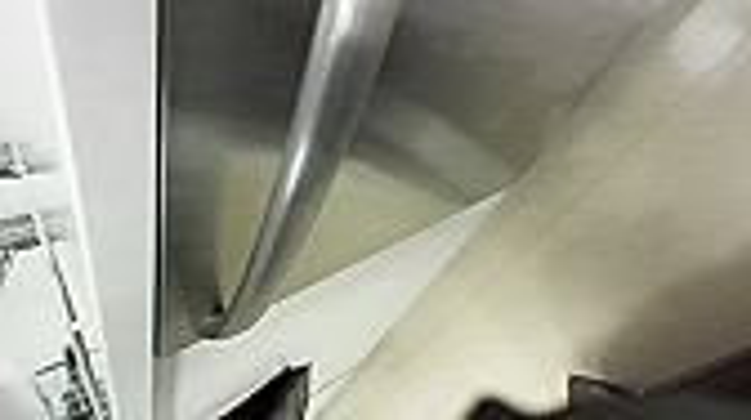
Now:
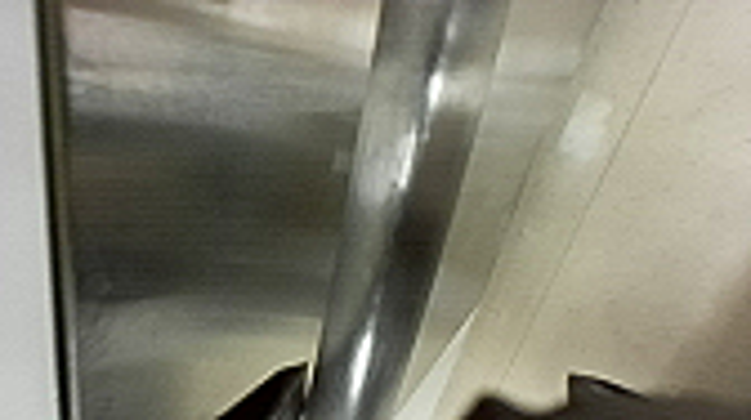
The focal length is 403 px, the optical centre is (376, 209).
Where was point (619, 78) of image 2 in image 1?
out of view
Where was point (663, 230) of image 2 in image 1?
[725, 164]
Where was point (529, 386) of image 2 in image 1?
[531, 271]
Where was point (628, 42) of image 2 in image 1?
out of view
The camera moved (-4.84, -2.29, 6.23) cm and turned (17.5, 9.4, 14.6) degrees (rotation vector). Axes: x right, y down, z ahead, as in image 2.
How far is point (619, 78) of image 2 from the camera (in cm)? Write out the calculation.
In image 1: out of view, so can't triangulate
Depth by eye ≈ 70.0 cm
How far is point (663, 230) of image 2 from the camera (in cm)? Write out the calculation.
In image 1: (725, 164)
Lens distortion: small
Without the rotation = (725, 164) rotated by (-17.5, -9.4, -14.6) degrees = (614, 216)
Disparity in x = 614 - 663 = -49 px
Pixels from centre = 614 - 376 = 238 px
Depth = (focal length × move right - pixels from centre × move ahead) / disparity = (403 × (-4.84) - 238 × 6.23) / (-49) = (-1950.52 - 1482.74) / (-49) = -3433.26 / (-49) = 70.1 cm
